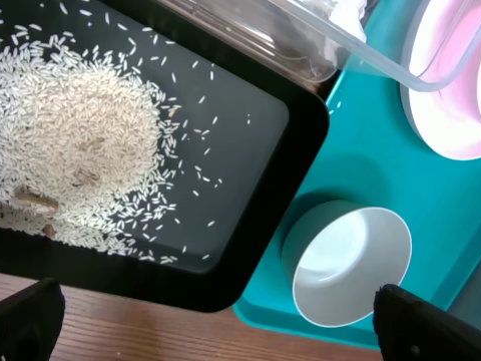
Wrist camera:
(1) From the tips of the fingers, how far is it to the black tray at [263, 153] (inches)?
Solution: 7.5
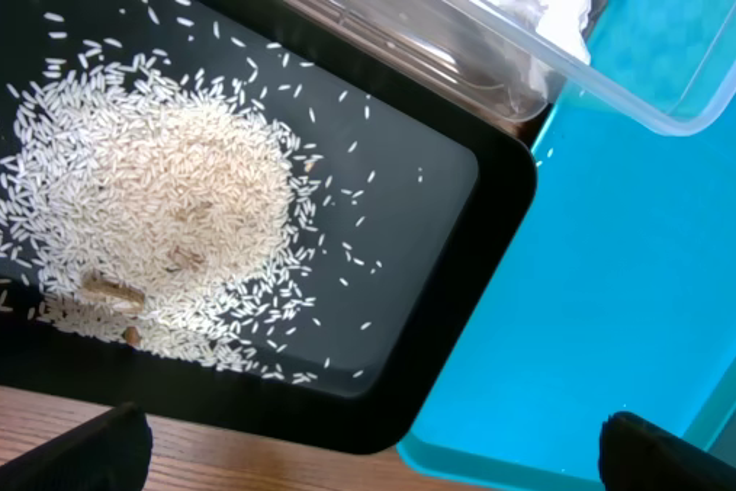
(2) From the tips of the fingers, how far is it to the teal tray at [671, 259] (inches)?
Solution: 12.7
